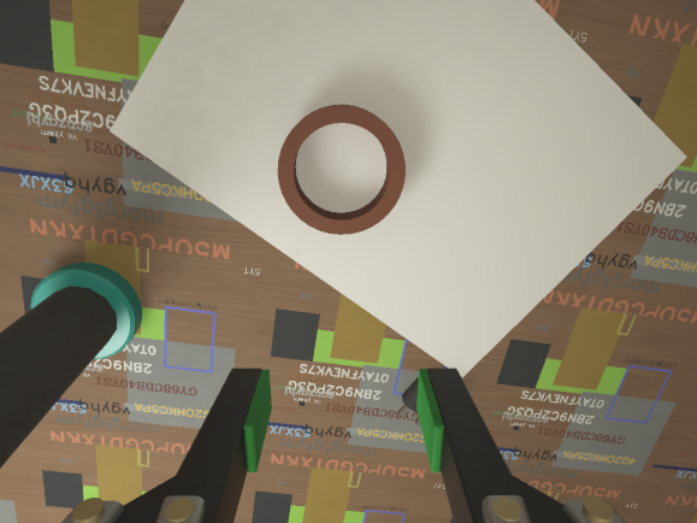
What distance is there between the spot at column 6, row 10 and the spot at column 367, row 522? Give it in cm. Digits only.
59.1
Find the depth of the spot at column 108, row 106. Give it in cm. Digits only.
36.4
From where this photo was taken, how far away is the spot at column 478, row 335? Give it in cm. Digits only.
44.7
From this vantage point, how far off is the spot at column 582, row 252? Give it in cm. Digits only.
41.9
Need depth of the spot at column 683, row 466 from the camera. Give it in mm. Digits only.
515
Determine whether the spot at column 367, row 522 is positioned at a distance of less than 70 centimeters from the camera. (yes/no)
Yes.
